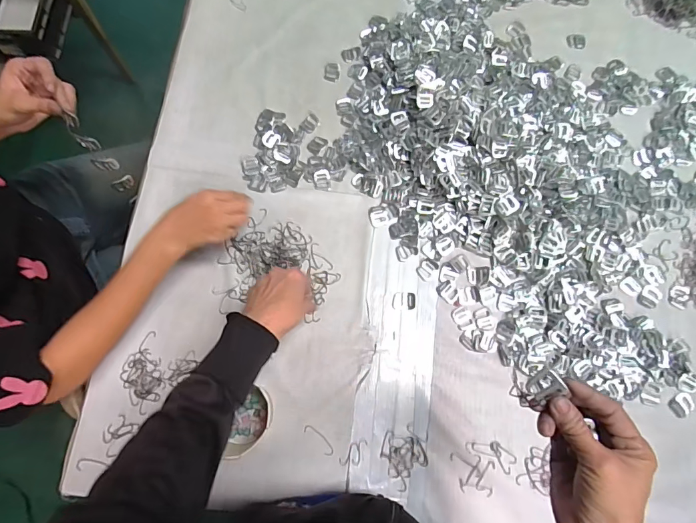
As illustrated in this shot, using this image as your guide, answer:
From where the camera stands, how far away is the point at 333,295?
24.27 inches

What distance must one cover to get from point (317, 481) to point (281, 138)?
51.9 cm

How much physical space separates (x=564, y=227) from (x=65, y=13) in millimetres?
1694

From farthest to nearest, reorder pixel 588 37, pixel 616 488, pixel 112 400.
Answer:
pixel 588 37, pixel 112 400, pixel 616 488

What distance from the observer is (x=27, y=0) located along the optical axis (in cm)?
147.5

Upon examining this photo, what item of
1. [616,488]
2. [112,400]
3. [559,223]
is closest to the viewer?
[616,488]

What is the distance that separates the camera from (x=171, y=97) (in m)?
0.72

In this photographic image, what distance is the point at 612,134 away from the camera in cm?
71.2

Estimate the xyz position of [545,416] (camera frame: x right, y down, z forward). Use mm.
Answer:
(155, 122, 324)

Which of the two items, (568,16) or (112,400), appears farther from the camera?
(568,16)

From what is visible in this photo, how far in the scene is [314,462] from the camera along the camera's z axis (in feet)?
1.79

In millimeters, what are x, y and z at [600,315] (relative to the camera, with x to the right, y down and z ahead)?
(374, 80, 609)

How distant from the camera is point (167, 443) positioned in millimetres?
335

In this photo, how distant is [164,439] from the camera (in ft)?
1.11

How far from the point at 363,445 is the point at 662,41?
90.1 centimetres

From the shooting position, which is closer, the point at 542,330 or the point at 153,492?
the point at 153,492

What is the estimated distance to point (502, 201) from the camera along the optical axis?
629 mm

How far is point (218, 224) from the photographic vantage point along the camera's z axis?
538mm

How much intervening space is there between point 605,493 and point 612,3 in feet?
3.02

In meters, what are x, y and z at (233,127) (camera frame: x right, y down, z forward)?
(-0.197, -0.230, 0.705)

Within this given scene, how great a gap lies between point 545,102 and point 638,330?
1.300 feet

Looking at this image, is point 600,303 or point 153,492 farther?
point 600,303

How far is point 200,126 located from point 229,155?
0.08 meters
